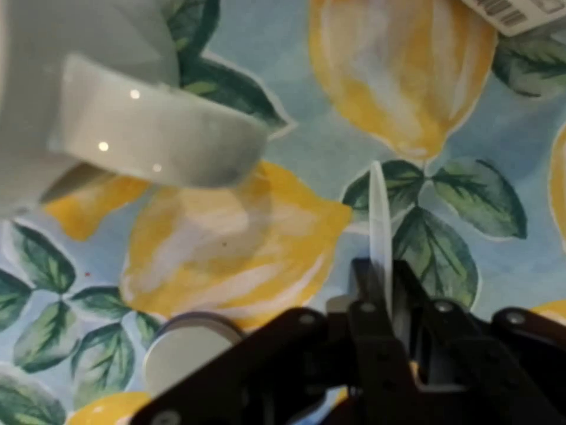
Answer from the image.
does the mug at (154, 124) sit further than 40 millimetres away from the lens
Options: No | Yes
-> Yes
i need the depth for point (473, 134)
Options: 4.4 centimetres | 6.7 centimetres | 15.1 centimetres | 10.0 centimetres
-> 15.1 centimetres
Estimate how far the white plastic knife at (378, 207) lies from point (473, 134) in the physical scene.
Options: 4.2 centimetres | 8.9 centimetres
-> 4.2 centimetres
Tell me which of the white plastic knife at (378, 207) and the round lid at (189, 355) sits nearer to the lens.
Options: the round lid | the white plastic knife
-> the round lid
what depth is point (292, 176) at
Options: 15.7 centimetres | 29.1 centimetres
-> 15.7 centimetres
